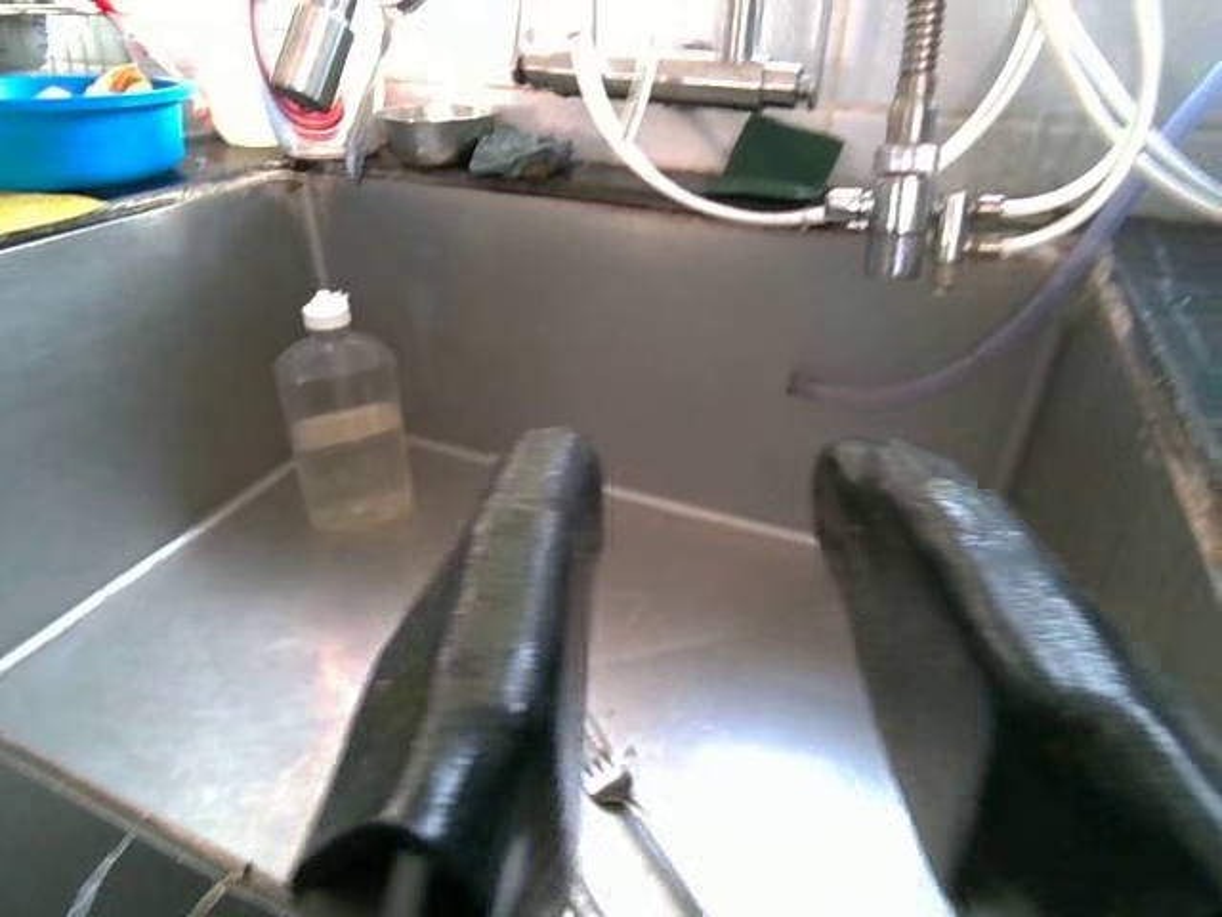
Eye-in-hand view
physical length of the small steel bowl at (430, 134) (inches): 2.8
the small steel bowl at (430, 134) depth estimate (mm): 515
